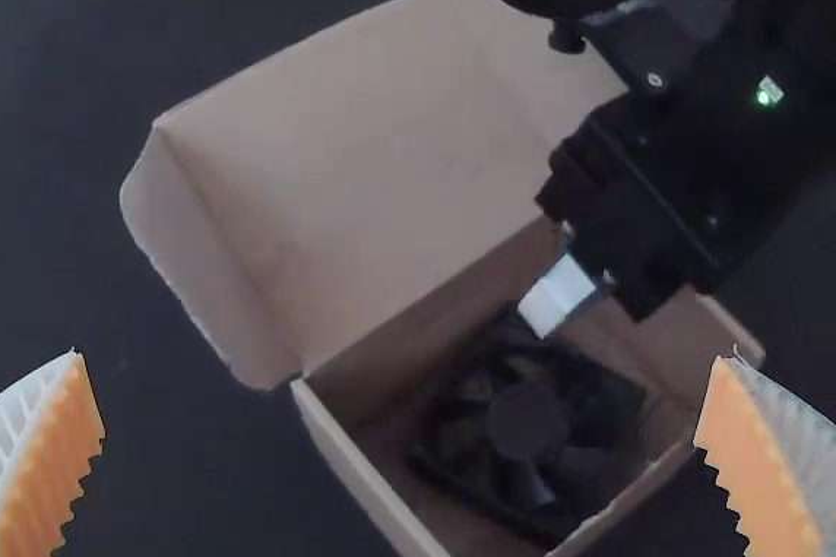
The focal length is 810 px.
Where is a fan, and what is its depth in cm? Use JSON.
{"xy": [529, 433], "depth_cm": 35.8}
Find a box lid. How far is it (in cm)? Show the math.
Location: (304, 199)
Opposite edges: (300, 44), (453, 274)
Size in the image = sqrt((453 - 300)^2 + (274 - 44)^2) = 276 px
True size ≈ 12.7 cm
Depth = focal length * true size / size in the image = 810 * 12.7 / 276 = 37.3 cm
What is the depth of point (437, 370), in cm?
42.3
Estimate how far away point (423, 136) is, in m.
0.372
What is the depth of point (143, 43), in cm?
62.6
